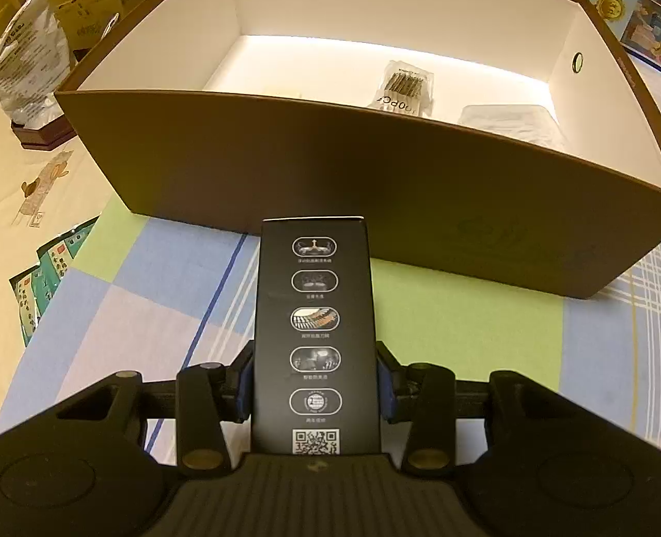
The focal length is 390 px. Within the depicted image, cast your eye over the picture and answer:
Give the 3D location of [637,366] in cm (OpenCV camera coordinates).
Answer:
(21.6, 7.1, 19.9)

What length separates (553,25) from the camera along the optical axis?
0.852 feet

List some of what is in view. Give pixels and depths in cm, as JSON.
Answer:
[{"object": "black carton", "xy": [315, 331], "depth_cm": 12.8}, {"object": "brown box", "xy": [377, 196], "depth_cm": 18.0}]

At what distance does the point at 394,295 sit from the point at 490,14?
0.275 metres

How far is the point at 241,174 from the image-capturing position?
186 millimetres

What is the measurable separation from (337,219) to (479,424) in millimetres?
133

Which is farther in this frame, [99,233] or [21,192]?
[21,192]

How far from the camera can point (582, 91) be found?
246 millimetres

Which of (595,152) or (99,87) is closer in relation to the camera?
(99,87)

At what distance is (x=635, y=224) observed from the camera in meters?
0.145

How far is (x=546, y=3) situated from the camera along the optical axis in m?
0.242

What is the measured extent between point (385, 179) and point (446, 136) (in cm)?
3.9

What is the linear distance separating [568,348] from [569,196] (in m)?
0.115

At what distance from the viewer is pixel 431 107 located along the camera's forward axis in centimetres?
30.0

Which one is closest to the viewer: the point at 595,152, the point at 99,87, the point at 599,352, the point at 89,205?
the point at 99,87

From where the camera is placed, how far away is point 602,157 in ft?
0.718

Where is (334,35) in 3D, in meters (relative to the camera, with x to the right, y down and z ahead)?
(0.006, -0.235, 0.338)

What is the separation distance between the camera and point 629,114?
0.179 meters
